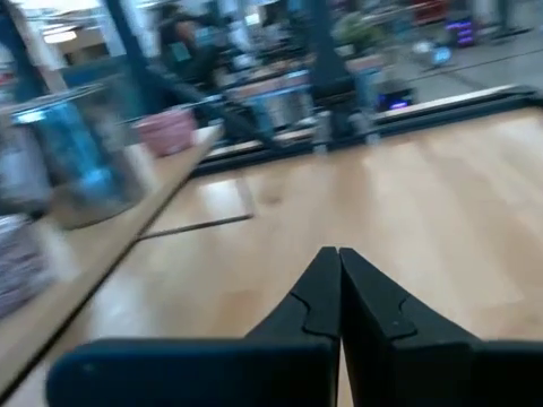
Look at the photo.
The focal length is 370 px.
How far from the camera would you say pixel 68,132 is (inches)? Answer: 10.5in.
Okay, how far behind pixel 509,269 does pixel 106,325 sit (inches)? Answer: 4.3in.
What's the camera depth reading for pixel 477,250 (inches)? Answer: 13.9in.
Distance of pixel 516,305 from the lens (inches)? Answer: 11.1in.
